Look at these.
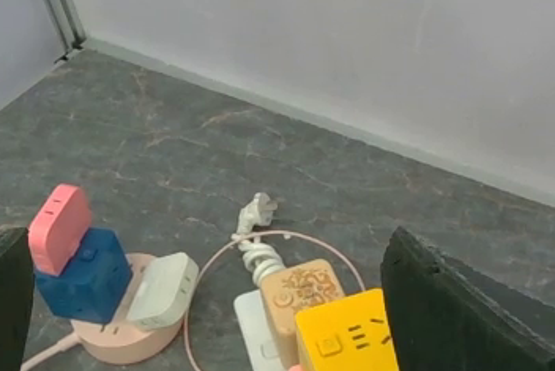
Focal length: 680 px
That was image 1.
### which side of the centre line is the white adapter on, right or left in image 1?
left

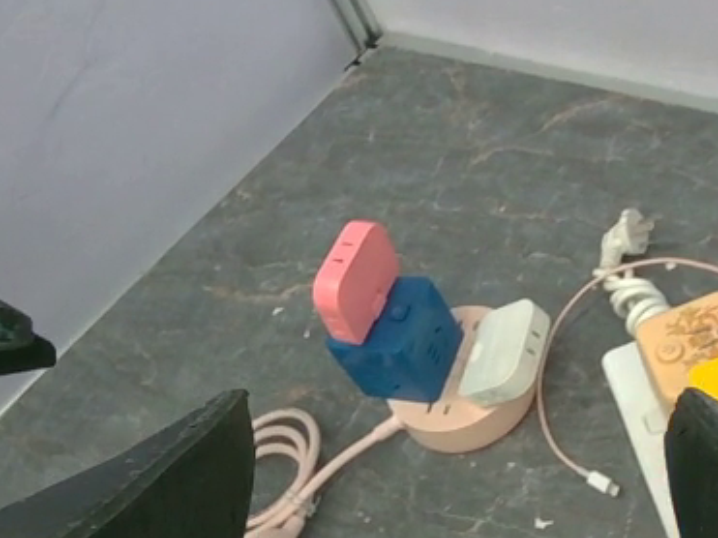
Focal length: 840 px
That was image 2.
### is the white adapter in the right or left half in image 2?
right

